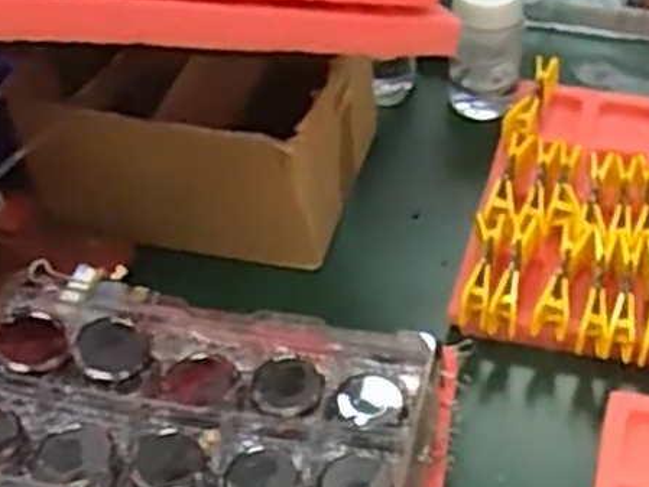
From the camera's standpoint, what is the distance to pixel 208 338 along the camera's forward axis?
719 millimetres

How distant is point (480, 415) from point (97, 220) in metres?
0.367

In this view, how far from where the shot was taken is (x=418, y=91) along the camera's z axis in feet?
3.652

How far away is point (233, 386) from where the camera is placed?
686mm

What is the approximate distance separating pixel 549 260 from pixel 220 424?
1.150 feet

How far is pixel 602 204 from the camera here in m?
0.902

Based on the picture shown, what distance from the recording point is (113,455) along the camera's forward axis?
0.658m

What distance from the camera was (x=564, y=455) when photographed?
30.15 inches

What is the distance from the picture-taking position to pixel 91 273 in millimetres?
822

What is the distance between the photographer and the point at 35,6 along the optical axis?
0.657 meters

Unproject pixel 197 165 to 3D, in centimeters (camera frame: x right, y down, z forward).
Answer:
(-10.1, -6.2, 86.5)

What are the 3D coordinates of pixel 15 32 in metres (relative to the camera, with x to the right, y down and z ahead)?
(-0.183, -0.125, 0.659)

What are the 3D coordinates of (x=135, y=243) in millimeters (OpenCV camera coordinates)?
(-165, 1, 952)

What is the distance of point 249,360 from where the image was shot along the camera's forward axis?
70.6 cm
